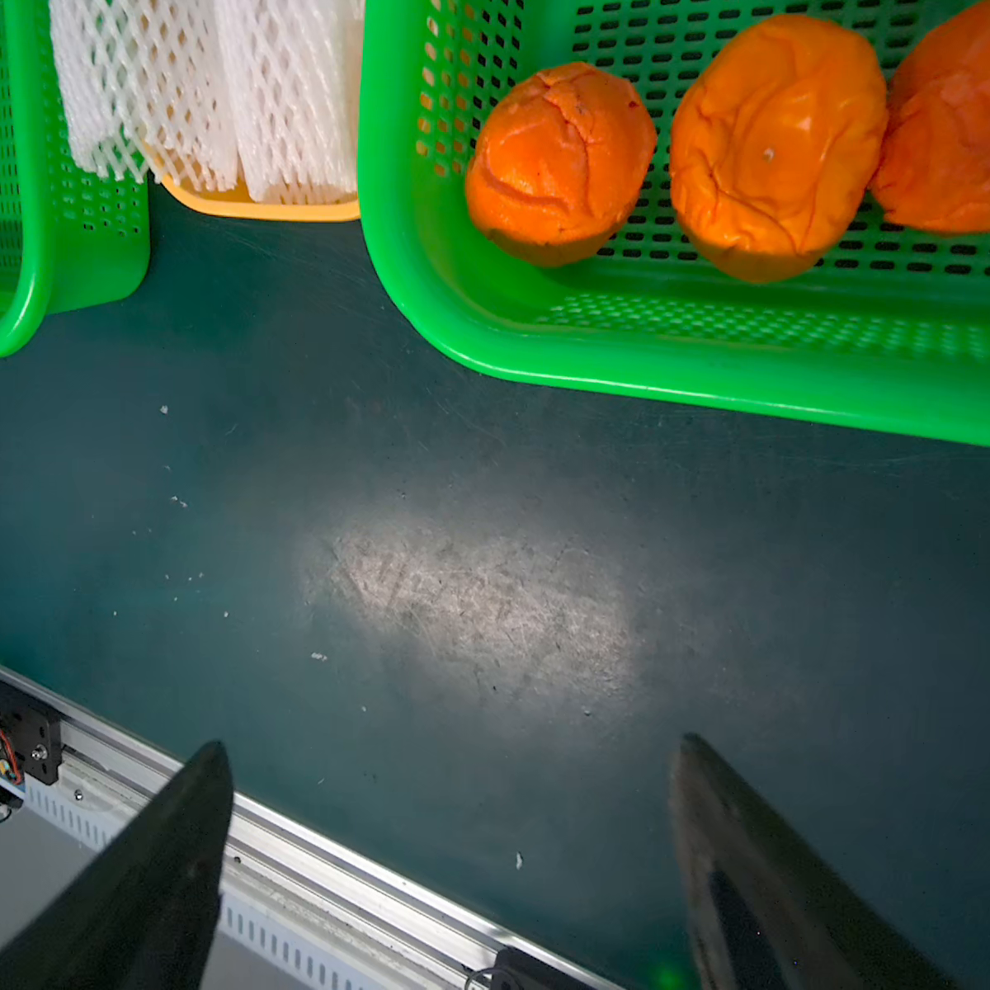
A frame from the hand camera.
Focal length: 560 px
Can you tell how far the perforated green plastic basket at pixel (935, 321) is from the camera?
=> 20.5 cm
i need the depth for the orange at pixel (566, 142)
=> 19.5 cm
Planning a pinch grasp on the orange at pixel (566, 142): how wide is it?
=> 6.2 cm
Roughly how far is the orange at pixel (566, 142) from the perforated green plastic basket at pixel (935, 321) in the actual scene?
=> 15.0 cm
